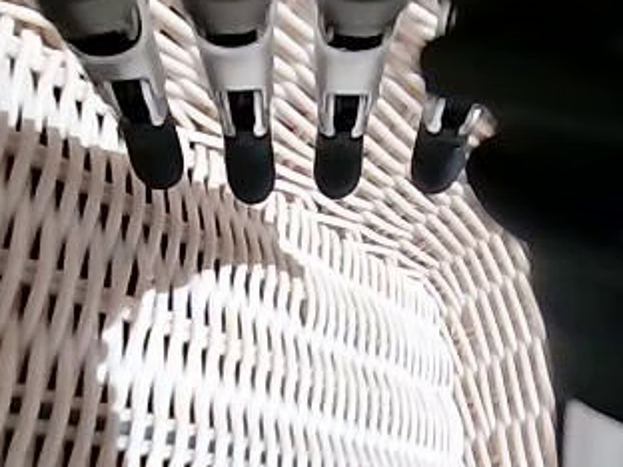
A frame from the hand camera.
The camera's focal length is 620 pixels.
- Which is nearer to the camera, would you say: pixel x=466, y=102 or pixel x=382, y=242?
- Pixel x=466, y=102 is nearer the lens.
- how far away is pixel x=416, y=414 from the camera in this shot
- It's roughly 22.5 cm from the lens.
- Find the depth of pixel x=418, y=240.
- It's 26.1 cm away.
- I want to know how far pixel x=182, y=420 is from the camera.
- Depth: 14.7 cm.
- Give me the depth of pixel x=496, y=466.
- 23.7 cm.
